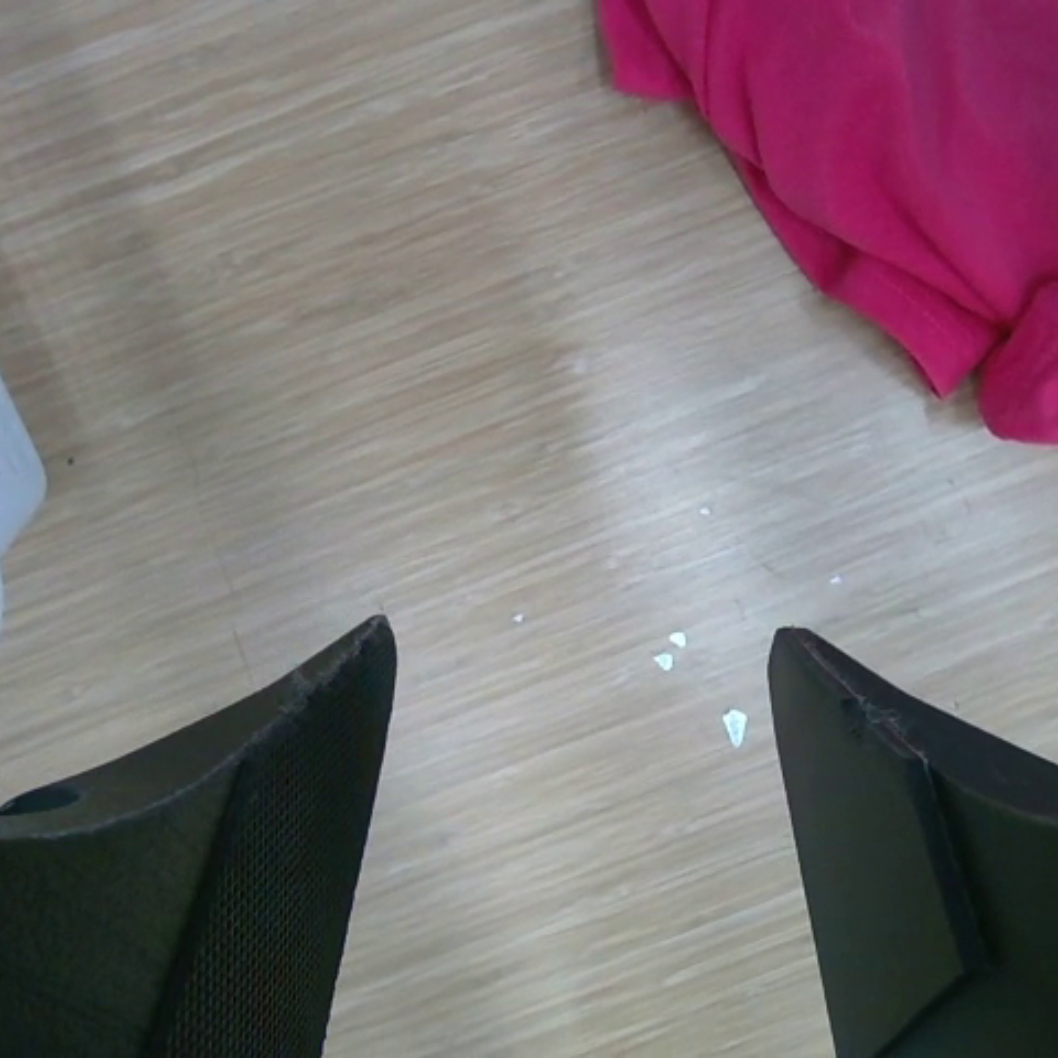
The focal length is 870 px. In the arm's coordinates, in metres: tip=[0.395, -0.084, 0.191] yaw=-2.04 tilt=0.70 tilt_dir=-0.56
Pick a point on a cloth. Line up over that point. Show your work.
Cloth: pixel (986, 170)
Where the gripper would land: (558, 496)
Gap right in the image ≈ 0.138 m
Gap up in the image ≈ 0.110 m
Image right, in the arm's axes = (cos(yaw), sin(yaw)) = (cos(-2.04), sin(-2.04)) = (-0.452, -0.892)
Image up, in the arm's axes = (-sin(yaw), cos(yaw)) = (0.892, -0.452)
Move = gap right * image right + gap up * image up = 0.138 * (-0.452, -0.892) + 0.110 * (0.892, -0.452) = (0.036, -0.173) m
Goal = tip + move = (0.395, -0.084) + (0.036, -0.173) = (0.431, -0.257) m
Distance to move = sqrt(0.036^2 + (-0.173)^2) = 0.177 m
Lined up already (within 0.02 m)? 0.177 >= 0.02, so no
